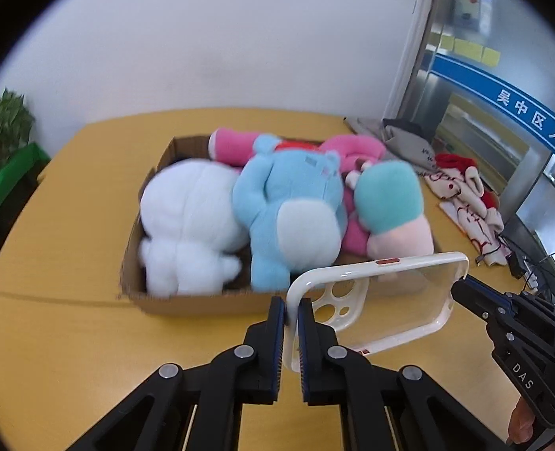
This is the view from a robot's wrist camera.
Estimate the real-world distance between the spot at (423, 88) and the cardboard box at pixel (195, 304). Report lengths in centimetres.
116.5 centimetres

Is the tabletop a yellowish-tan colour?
Yes, it is.

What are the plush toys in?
The plush toys are in a brown open box.

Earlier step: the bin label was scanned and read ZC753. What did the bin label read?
The bin label read ZC753.

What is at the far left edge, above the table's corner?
It is a green leafy plant.

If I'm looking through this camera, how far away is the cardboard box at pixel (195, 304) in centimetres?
24.7 centimetres

